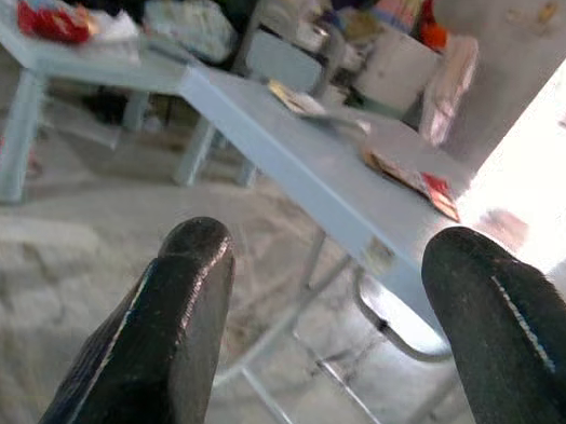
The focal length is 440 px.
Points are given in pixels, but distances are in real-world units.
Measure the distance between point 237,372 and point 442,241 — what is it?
3.091 ft

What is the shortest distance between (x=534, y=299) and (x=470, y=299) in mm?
14

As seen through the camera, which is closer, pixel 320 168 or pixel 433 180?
pixel 320 168

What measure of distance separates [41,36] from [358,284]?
1011 mm

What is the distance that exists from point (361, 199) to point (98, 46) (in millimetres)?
1118

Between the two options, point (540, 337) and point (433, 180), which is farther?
point (433, 180)

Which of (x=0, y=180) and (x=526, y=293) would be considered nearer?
(x=526, y=293)

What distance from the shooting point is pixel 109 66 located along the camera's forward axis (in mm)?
1215

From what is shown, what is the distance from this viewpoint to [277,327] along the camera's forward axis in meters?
0.968

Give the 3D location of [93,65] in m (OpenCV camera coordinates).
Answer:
(-0.498, -0.387, 1.164)

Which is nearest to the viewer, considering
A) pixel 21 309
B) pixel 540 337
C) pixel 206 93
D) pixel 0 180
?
pixel 540 337

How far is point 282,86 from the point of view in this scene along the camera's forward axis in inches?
27.73

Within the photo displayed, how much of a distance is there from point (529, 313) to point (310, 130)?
1.883 feet

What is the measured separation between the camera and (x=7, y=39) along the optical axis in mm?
1102

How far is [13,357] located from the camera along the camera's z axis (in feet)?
3.026

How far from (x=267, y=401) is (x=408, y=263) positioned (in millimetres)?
644

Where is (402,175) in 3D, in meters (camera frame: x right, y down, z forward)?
(0.168, -0.052, 0.610)

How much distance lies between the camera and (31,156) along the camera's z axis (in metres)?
1.471

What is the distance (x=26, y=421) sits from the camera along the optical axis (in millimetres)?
846

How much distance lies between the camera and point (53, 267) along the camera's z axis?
1.146 meters

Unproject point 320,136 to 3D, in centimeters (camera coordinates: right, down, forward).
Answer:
(5.3, -10.8, 62.3)

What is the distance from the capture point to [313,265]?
949mm

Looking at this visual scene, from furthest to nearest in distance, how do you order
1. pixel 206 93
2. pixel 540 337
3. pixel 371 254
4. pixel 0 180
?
pixel 0 180, pixel 206 93, pixel 371 254, pixel 540 337
